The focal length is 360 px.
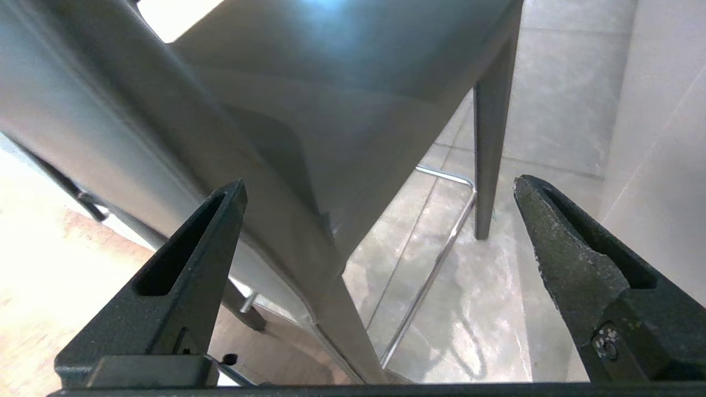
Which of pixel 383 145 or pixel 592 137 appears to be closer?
pixel 383 145

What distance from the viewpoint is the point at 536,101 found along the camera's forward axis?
3.341ft

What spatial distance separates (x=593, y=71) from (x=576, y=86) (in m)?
0.082

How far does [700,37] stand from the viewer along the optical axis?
38.7cm

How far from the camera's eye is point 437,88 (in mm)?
308

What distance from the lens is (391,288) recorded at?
786 millimetres

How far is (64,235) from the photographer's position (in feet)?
3.669

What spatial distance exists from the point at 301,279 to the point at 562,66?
1.187 m

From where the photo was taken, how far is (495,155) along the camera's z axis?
1.916 ft

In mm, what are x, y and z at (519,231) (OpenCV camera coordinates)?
(378, 71, 796)

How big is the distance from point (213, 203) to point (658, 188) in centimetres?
46.2

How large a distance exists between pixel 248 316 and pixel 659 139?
2.417 ft

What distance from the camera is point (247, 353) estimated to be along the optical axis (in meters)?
0.771

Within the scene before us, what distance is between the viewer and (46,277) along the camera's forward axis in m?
1.033

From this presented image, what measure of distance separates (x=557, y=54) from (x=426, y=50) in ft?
3.384

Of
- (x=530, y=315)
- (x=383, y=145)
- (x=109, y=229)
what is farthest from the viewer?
(x=109, y=229)

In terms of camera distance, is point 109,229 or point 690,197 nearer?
point 690,197

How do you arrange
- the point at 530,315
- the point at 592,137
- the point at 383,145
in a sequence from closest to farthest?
the point at 383,145 < the point at 530,315 < the point at 592,137

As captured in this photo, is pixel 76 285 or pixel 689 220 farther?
pixel 76 285

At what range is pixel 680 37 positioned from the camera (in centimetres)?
46.7

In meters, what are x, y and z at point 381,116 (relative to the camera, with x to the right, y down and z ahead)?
(0.023, -0.067, 0.285)

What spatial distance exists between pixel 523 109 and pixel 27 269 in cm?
155.7

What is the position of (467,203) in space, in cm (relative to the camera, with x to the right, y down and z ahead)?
(28.2, 0.8, 86.9)
